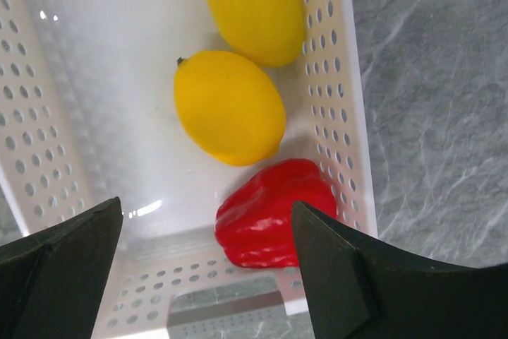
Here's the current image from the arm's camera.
Is the gripper's aim off the yellow lemon at (226, 95) by no more than 3 centimeters? Write 1 for yes and 0 for no. 1
The white basket at (47, 56) sits on which side of the fingers, left or right? Left
Looking at this photo, what's the depth of the red pepper at (253, 222)? Roughly 20.9 centimeters
Test item: indicate whether the red pepper at (253, 222) is located left or right of the gripper. Right
Along the direction of approach, how far does the yellow lemon at (226, 95) lie ahead of the tips? Roughly 7.5 centimeters
